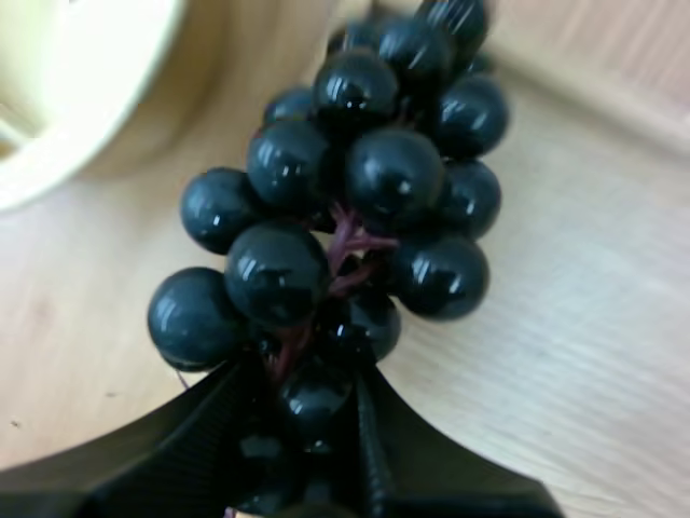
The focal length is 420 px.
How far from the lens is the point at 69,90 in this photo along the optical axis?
17.7cm

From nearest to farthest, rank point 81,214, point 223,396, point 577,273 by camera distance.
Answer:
1. point 223,396
2. point 577,273
3. point 81,214

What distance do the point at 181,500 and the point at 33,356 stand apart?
0.565ft

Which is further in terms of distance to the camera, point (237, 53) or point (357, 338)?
point (237, 53)

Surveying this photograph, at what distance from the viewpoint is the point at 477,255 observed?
10.2 cm

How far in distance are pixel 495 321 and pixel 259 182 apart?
0.106 meters

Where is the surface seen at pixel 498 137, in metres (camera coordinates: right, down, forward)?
(0.040, -0.033, 0.109)

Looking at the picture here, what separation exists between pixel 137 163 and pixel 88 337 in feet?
0.273

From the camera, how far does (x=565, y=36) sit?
151 mm

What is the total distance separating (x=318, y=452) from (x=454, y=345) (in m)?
0.080

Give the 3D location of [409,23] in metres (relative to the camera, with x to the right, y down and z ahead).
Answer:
(0.016, -0.061, 0.106)

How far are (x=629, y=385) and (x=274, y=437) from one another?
13.6 centimetres

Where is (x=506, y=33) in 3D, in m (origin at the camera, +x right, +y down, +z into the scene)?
(0.059, -0.085, 0.154)

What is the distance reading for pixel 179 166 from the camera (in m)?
0.175

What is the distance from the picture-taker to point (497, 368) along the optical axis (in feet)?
0.529

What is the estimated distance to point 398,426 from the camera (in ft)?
0.252

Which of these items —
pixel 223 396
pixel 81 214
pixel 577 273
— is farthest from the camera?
pixel 81 214

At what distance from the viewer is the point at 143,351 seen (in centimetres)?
18.8

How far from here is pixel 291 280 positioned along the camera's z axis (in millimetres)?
91

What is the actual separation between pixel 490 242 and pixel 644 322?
0.208 feet

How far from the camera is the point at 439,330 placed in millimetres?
162

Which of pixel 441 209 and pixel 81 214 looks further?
pixel 81 214
